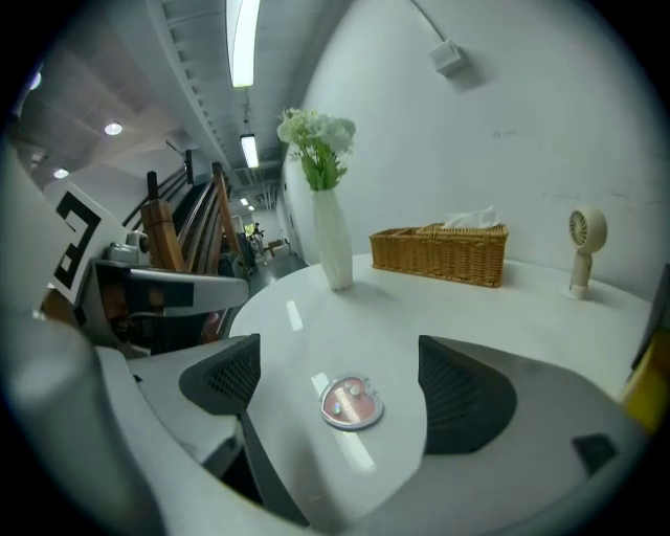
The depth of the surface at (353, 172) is 83.1 cm.
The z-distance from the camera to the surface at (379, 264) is 40.6 cm.
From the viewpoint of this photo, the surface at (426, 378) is 6.7 cm away.
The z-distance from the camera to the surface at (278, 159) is 316.9 cm.
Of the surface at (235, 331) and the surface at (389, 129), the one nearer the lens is the surface at (235, 331).
